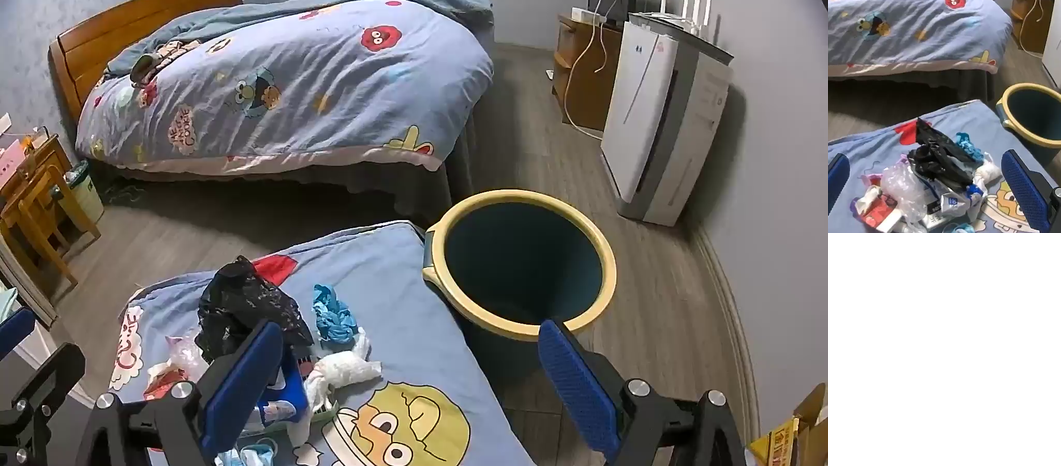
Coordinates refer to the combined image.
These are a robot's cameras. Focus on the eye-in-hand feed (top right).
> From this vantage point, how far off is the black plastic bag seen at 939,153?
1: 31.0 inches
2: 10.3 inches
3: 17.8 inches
2
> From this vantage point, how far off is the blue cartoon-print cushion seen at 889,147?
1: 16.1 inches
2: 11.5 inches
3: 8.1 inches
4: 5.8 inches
1
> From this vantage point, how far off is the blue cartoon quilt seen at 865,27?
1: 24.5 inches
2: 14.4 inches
1
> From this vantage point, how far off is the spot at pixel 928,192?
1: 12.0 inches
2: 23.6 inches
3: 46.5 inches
1
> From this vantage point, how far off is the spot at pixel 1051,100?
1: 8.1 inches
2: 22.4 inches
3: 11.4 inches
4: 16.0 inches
2
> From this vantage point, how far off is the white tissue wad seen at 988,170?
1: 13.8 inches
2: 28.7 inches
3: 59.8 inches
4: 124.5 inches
1
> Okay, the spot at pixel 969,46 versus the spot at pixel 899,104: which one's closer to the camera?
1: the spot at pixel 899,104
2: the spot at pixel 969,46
2
